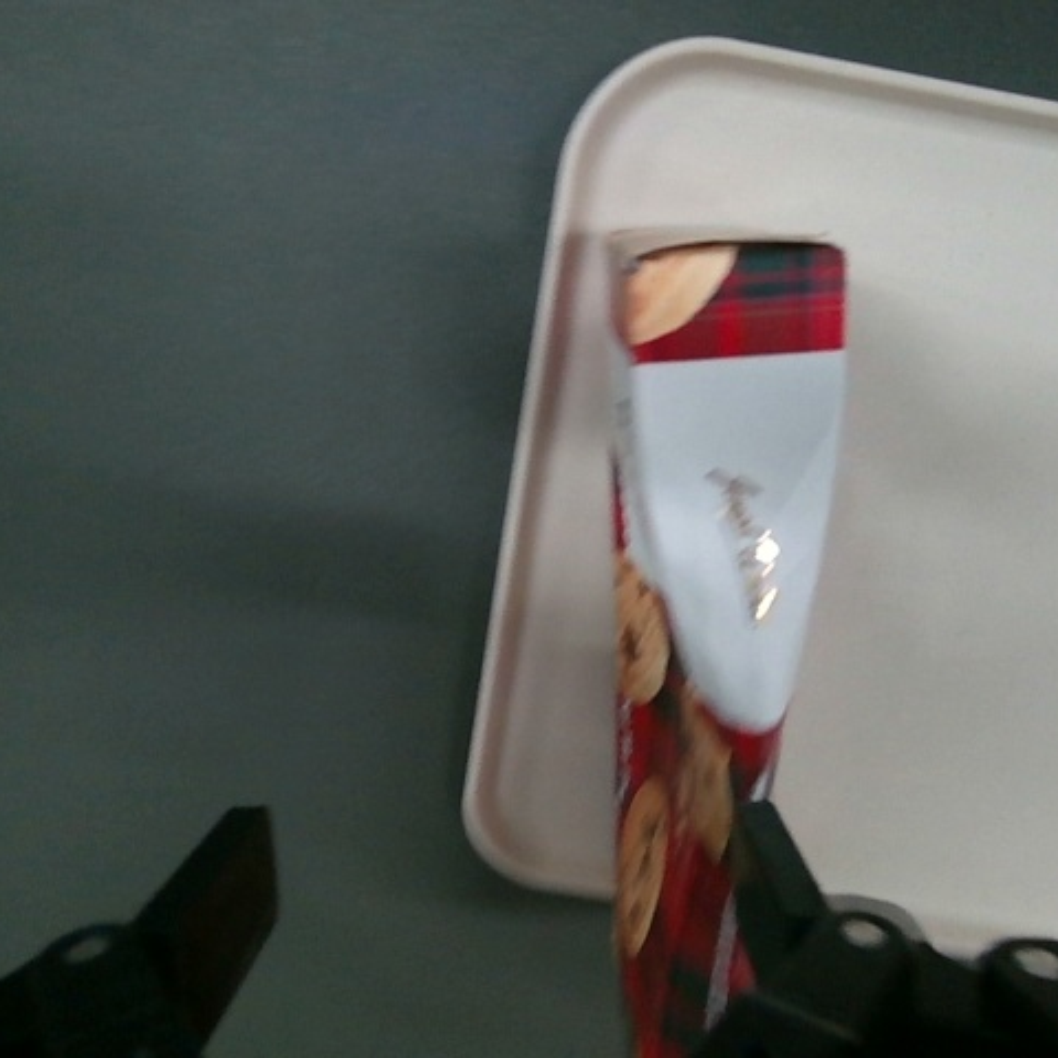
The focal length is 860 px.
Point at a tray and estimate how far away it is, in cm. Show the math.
Pixel: (1021, 737)
Edge pixels: (860, 891), (985, 92)
Apparent size = sqrt((985 - 860)**2 + (891 - 92)**2) = 809 px
True size ~ 26.2 cm
Distance from the camera = focal length * true size / apparent size = 860 * 26.2 / 809 = 27.9 cm
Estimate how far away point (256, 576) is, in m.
0.281
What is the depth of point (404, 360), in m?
0.252
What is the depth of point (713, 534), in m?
0.169
